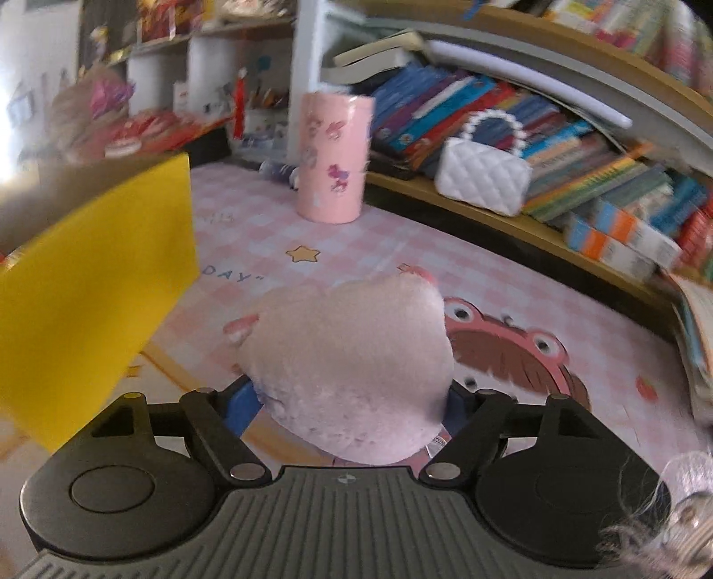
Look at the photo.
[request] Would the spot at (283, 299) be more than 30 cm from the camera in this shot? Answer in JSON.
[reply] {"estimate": false}
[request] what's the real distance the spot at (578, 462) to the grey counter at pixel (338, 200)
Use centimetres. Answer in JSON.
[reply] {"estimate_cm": null}
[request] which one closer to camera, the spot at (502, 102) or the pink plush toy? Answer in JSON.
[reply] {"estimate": "pink plush toy"}
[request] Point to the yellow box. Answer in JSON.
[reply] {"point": [93, 285]}
